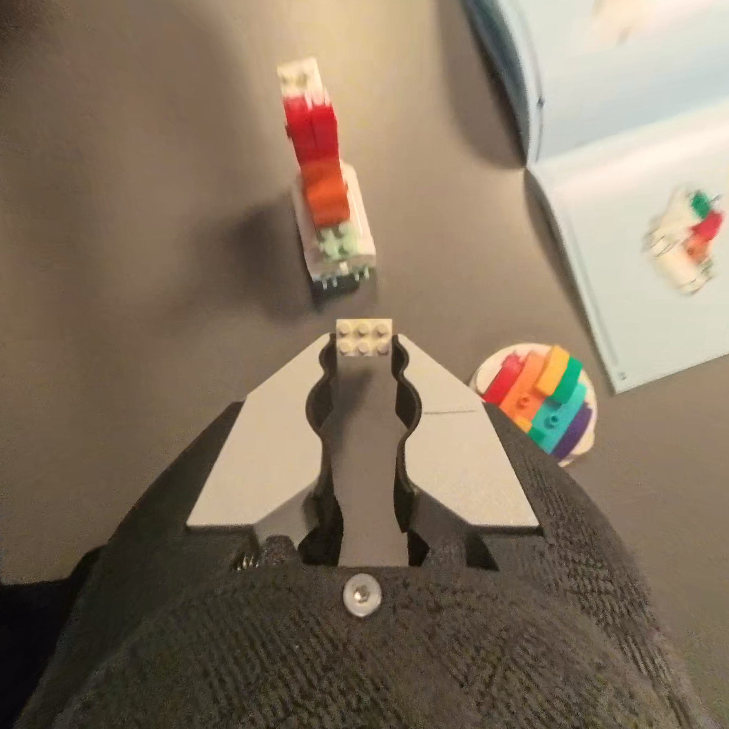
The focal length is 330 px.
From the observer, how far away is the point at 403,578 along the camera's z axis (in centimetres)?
5.2

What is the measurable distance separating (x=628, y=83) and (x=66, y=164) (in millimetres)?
284

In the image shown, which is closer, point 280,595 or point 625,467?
point 280,595

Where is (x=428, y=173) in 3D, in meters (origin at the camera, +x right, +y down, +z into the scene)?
(0.034, -0.099, 0.171)

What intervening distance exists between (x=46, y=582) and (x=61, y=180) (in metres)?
0.20

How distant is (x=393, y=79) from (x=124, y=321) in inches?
7.41

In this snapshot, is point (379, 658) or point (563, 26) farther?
point (563, 26)

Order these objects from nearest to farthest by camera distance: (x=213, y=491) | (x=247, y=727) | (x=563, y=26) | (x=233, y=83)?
(x=247, y=727)
(x=213, y=491)
(x=563, y=26)
(x=233, y=83)

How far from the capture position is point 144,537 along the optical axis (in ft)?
0.20

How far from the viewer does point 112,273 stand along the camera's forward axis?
6.65 inches

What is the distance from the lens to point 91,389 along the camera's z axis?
166mm

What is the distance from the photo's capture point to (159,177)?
6.76 inches

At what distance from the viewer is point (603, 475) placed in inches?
6.41

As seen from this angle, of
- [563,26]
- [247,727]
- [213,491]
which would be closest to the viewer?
[247,727]

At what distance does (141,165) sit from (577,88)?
21.9 centimetres

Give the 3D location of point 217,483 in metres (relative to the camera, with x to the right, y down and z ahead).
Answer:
(-0.032, 0.026, 0.072)

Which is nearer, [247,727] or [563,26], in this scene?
[247,727]

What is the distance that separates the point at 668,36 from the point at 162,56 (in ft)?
0.81

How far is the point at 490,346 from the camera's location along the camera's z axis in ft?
0.55

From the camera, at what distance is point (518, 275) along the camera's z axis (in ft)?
0.55

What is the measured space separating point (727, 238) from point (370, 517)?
0.750 feet

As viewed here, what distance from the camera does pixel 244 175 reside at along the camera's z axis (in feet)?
0.56

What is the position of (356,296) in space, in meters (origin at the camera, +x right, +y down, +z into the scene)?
(-0.004, -0.035, 0.168)
